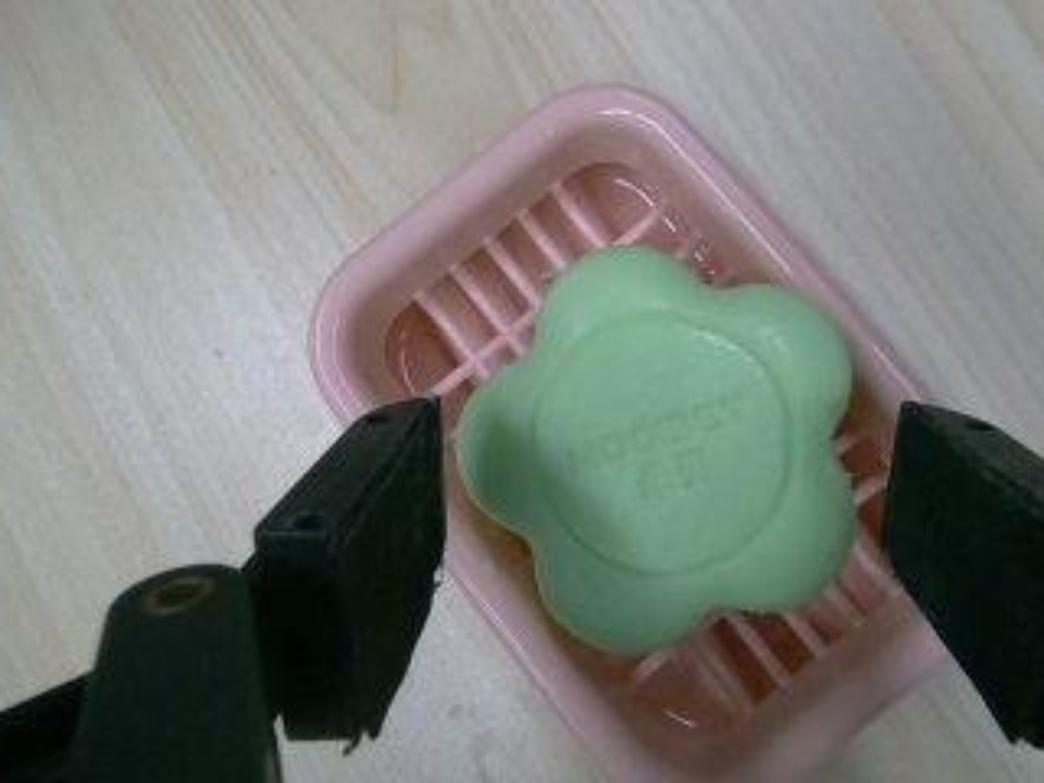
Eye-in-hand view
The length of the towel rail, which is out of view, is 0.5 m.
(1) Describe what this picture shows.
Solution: A green flower-shaped soap sits in a pink slatted dish on a pale wood-grain surface, between the black jaws of a gripper.
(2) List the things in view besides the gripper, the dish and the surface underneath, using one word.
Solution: Soap
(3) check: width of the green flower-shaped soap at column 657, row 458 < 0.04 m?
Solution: no
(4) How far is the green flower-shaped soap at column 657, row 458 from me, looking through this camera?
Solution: 0.105 m
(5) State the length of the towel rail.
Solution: The towel rail is 0.5 m long.
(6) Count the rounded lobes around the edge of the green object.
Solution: The green object has five rounded lobes.
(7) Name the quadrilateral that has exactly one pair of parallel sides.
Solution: A trapezoid (or trapezium)
